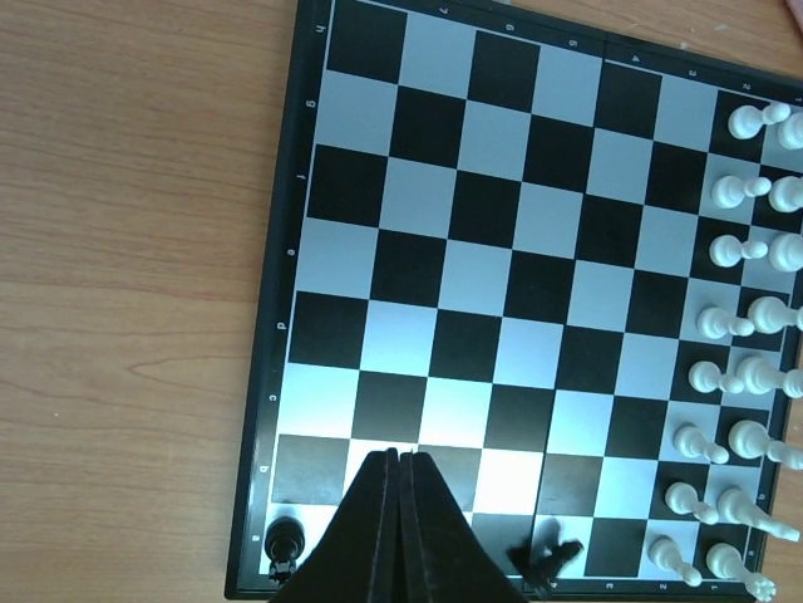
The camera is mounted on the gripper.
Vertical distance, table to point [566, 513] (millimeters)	16
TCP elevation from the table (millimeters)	142
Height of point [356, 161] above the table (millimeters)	16
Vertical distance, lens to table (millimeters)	233
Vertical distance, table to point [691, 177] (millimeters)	17
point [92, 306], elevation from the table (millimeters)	0
